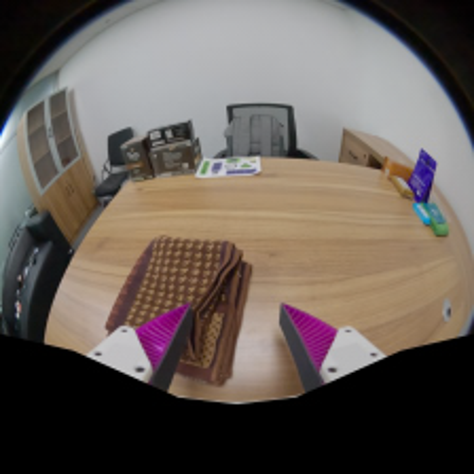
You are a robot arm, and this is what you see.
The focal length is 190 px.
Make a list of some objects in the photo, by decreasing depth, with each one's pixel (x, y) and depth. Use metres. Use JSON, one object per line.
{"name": "black office chair", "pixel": [113, 185], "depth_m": 1.383}
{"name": "black office chair", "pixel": [252, 113], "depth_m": 0.930}
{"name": "wooden cabinet", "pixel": [356, 147], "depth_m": 0.919}
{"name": "gray backpack", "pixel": [259, 134], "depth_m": 0.866}
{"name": "white printed paper", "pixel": [238, 166], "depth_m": 0.550}
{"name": "dark cardboard box", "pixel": [185, 157], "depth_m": 0.499}
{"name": "dark cardboard box", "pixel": [134, 151], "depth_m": 0.472}
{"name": "dark cardboard box", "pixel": [180, 132], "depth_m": 0.452}
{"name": "brown patterned cloth", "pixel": [212, 278], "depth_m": 0.237}

